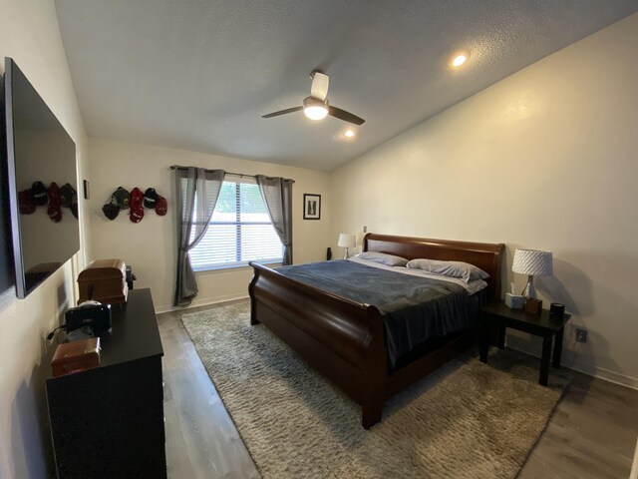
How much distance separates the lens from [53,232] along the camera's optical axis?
1.23 meters

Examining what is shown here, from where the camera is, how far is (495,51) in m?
2.53

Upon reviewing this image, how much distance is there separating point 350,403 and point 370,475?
563 millimetres

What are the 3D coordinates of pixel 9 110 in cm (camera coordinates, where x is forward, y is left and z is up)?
(83, 99, 41)

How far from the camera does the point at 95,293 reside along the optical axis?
183 cm

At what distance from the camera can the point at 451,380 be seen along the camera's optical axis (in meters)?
2.32

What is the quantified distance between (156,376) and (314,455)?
1058mm

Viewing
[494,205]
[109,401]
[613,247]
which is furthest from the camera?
[494,205]

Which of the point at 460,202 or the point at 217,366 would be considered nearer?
the point at 217,366

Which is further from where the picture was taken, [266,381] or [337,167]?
[337,167]

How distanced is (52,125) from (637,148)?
4.11 m

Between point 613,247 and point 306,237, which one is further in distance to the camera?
point 306,237

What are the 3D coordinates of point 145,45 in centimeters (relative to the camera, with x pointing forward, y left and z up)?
(203, 135, 151)

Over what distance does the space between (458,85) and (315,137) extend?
74.2 inches

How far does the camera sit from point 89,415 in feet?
3.64

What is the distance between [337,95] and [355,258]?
7.88ft

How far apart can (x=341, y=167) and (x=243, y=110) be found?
8.57ft

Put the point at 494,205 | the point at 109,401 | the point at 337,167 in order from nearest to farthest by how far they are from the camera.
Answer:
the point at 109,401 < the point at 494,205 < the point at 337,167

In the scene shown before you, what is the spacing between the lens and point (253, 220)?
4.63 meters

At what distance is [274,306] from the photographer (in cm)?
285

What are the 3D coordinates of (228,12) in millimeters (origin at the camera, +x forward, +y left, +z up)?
(1844, 636, 1599)

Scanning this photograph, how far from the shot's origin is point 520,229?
9.53ft

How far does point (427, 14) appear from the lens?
2.04m
